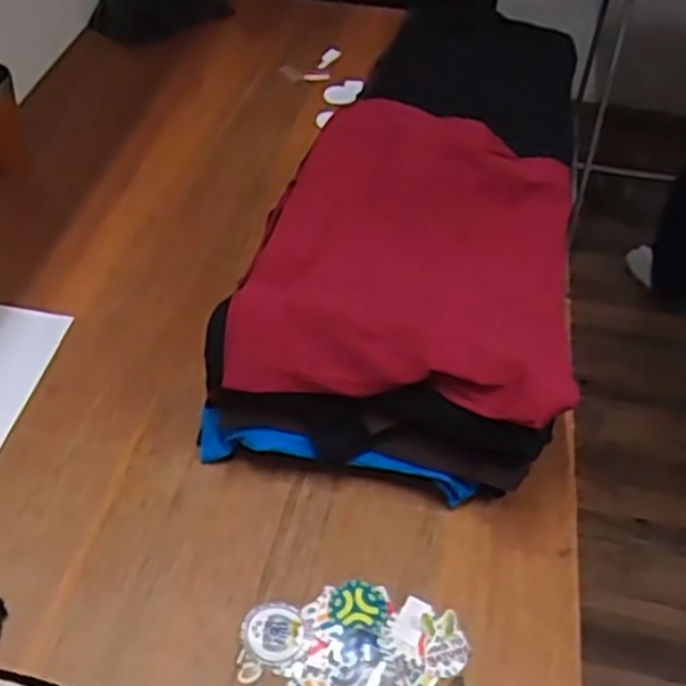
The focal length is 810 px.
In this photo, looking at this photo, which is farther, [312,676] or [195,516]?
[195,516]

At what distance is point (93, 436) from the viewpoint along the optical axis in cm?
88.5

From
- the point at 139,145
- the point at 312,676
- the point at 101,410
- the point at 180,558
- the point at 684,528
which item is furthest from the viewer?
the point at 684,528

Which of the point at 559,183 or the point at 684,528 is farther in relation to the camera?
the point at 684,528

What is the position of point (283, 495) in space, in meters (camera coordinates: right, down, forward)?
(-0.062, 0.157, 0.845)

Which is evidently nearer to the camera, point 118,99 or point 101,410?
point 101,410

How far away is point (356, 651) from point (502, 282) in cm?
43.0

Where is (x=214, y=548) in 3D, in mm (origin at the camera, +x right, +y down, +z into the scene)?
(-128, 203, 813)

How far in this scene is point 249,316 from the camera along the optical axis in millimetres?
814

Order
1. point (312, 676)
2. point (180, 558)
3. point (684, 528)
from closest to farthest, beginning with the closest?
point (312, 676), point (180, 558), point (684, 528)

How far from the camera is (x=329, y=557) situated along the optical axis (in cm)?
81.2

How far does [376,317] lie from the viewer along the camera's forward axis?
800 millimetres

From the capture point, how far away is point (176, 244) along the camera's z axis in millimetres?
1108

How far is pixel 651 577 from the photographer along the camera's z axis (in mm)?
1680

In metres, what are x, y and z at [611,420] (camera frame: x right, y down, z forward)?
(0.637, 0.184, 1.949)

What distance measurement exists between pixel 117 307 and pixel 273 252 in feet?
0.865

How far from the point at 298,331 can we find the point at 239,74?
0.714m

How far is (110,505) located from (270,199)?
0.610 meters

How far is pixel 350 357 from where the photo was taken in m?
0.784

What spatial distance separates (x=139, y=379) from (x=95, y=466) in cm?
13.1

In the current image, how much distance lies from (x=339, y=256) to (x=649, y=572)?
3.865 feet

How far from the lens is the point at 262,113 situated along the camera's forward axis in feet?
4.368

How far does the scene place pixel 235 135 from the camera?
4.263 ft
